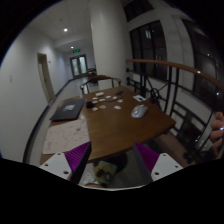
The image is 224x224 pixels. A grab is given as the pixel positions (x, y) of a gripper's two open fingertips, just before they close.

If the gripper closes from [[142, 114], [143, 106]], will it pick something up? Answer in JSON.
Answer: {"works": false, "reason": "finger_hits_object"}

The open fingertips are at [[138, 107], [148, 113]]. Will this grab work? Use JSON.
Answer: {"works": true}

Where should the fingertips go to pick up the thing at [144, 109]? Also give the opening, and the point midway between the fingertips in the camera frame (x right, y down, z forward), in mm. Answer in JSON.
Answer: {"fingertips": [[132, 110], [145, 114]], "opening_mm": 84, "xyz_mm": [152, 5, 482]}

